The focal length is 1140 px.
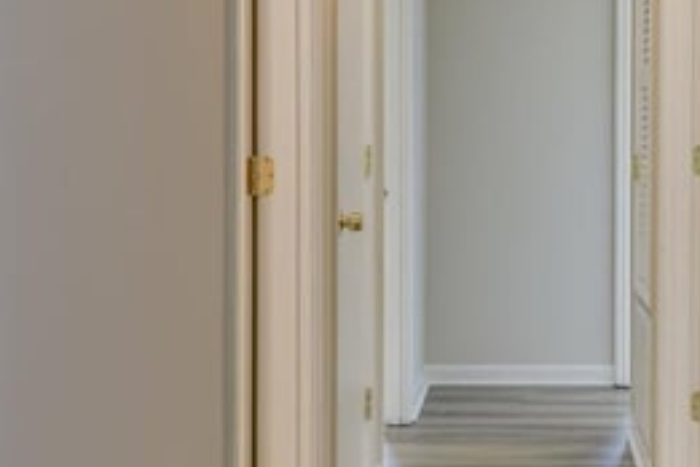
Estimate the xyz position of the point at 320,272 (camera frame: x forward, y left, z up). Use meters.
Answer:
(2.66, 0.06, -0.09)

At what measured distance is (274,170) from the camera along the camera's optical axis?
252 cm

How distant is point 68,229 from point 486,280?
13.2 ft

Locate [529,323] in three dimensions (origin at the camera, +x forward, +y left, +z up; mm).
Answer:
(5196, -818, -408)

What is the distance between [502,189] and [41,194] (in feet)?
13.3

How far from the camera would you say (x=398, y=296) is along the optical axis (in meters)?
4.62

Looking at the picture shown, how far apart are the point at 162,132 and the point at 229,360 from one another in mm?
478

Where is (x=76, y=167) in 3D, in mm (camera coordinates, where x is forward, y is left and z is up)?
(1317, 298, 75)

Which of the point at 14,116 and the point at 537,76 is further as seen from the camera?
the point at 537,76

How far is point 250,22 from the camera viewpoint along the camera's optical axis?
2.53 metres

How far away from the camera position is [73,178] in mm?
1312

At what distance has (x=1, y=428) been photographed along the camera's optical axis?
1.18 metres

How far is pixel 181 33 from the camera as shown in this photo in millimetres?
1649

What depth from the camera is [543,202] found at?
513cm

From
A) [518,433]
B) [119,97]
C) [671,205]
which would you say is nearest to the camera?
[119,97]

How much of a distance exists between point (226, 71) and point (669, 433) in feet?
6.80

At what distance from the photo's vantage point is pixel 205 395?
182 centimetres

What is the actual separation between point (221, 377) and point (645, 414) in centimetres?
230

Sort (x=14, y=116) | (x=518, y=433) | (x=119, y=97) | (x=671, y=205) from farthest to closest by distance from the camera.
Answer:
(x=518, y=433), (x=671, y=205), (x=119, y=97), (x=14, y=116)

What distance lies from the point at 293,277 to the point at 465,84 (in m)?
2.76

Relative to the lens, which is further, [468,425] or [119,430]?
[468,425]

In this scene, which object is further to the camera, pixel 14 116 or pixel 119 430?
pixel 119 430

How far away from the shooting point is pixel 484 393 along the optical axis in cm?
508
